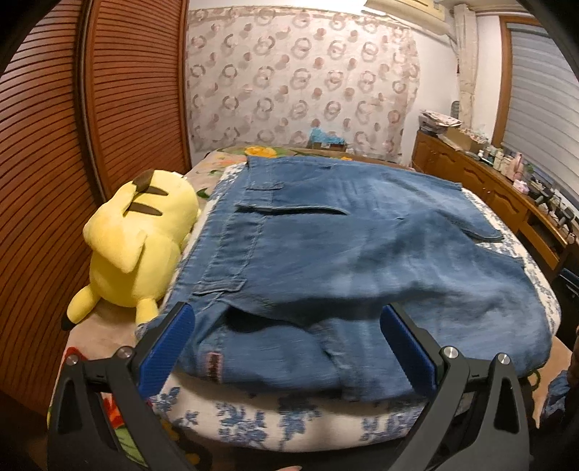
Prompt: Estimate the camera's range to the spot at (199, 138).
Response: That's 193.3 centimeters.

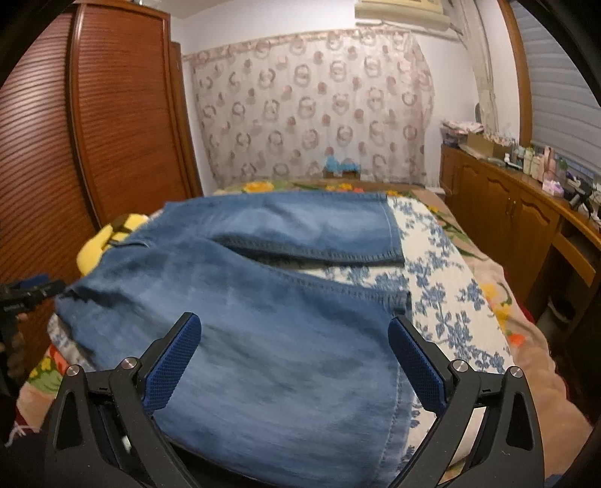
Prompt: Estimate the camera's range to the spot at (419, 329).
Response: That's 20.0 centimeters.

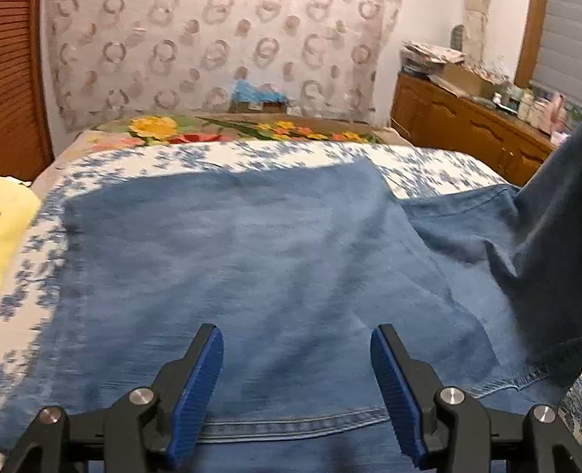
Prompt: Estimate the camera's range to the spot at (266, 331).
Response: That's 17.4 centimeters.

